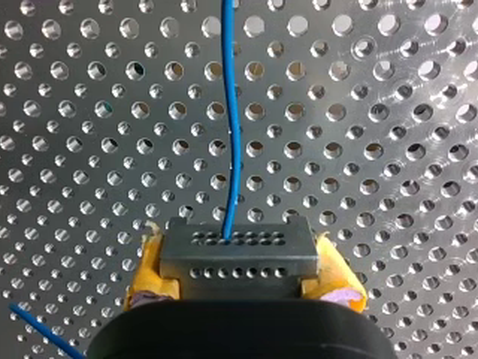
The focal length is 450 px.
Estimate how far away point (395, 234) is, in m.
0.249
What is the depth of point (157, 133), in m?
0.241
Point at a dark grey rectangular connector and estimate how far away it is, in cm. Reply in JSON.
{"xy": [253, 265], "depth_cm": 12.4}
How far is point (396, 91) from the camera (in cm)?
21.5
